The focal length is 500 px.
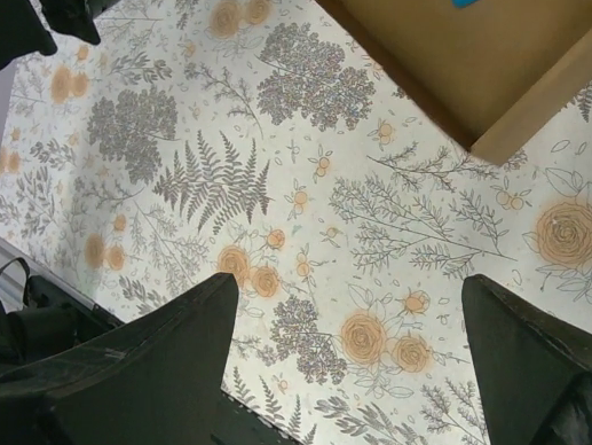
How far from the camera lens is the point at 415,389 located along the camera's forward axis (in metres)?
0.36

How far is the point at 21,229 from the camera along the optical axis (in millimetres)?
697

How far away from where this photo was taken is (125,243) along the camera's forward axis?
56.6 cm

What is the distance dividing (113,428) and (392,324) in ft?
1.04

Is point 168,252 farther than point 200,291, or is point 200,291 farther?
point 168,252

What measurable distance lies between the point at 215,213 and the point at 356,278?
0.16 meters

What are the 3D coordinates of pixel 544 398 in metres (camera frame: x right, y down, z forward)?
(0.044, 0.031, 0.083)

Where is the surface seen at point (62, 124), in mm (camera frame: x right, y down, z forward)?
(-288, -122, 648)

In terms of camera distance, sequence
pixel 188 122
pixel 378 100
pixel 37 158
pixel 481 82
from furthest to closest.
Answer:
pixel 37 158 > pixel 188 122 > pixel 378 100 > pixel 481 82

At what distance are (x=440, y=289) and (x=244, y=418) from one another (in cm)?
22.6

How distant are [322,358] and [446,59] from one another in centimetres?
25.4

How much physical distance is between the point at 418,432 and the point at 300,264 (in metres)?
0.16

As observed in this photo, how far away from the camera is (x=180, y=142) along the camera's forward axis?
0.52 m

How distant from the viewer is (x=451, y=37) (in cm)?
34.6

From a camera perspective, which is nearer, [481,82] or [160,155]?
[481,82]

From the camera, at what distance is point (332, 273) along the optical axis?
0.41 m

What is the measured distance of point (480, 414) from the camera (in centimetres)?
33.2

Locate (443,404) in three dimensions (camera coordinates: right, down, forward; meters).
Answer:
(0.107, 0.131, 0.348)

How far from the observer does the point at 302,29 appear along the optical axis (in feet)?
1.41

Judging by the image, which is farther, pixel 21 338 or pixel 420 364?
pixel 21 338

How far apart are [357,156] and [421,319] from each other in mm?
137

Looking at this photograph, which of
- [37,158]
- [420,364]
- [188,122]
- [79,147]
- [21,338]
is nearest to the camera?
[420,364]

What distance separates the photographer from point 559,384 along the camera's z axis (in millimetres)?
76
